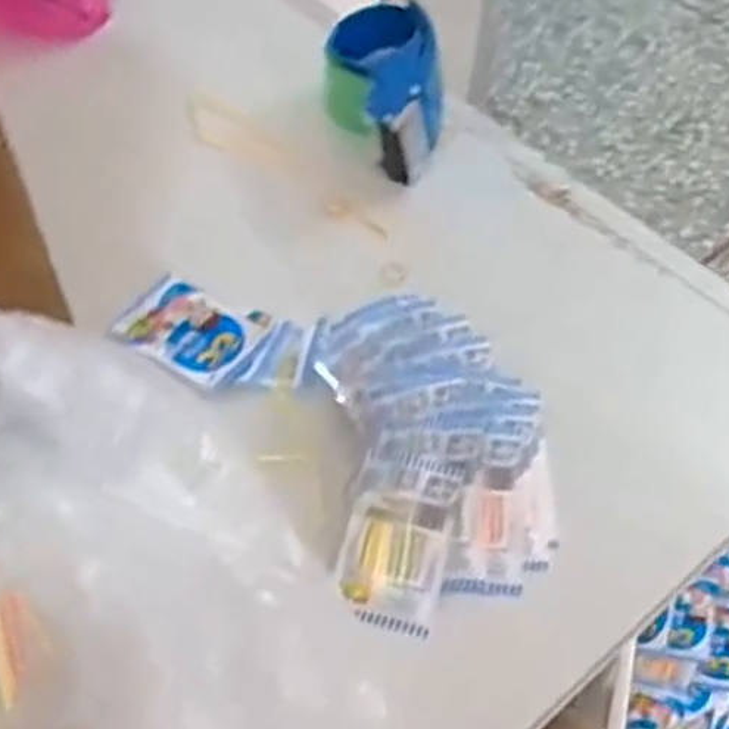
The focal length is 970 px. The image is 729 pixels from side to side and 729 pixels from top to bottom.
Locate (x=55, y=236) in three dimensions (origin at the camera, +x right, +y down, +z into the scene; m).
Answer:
(-0.289, -0.119, 0.917)

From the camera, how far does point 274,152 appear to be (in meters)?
0.822

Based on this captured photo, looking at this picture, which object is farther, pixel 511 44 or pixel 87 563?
pixel 511 44

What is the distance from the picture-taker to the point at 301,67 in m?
0.994

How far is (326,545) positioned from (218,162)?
37.8 cm

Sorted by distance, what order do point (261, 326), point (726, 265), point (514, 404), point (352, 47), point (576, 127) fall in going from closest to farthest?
point (514, 404)
point (261, 326)
point (352, 47)
point (726, 265)
point (576, 127)

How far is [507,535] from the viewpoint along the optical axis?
58.5 centimetres

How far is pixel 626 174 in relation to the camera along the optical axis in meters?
1.843

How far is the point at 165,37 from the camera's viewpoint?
0.949m

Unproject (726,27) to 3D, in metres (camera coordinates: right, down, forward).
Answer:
(0.806, -0.749, 2.166)

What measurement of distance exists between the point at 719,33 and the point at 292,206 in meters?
1.707

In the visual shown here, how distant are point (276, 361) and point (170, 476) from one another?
0.203 m

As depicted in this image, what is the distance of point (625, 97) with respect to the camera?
1.984 metres

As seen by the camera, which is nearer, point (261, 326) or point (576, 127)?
point (261, 326)

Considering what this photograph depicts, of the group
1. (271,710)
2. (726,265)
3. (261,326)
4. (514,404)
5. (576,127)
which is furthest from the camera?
(576,127)

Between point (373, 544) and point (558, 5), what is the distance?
1.906 metres

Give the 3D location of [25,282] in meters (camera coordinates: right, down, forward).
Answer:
(-0.200, -0.048, 0.577)

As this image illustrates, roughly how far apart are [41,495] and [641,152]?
1615 millimetres

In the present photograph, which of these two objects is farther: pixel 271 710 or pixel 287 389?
pixel 287 389

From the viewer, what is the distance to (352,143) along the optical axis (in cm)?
83.3

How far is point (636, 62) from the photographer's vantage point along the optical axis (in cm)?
205.9

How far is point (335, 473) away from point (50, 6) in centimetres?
54.8

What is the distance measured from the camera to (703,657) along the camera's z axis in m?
0.970
